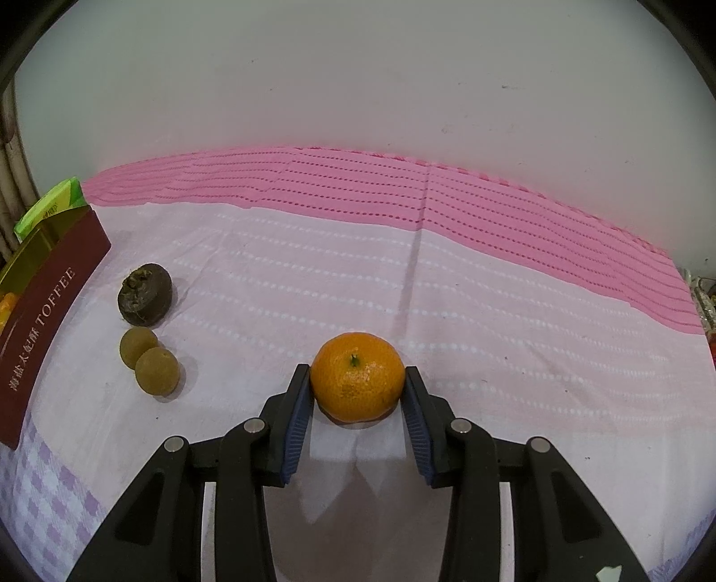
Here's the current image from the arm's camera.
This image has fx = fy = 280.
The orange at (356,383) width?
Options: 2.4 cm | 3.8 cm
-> 3.8 cm
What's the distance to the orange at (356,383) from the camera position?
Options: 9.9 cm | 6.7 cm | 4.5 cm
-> 9.9 cm
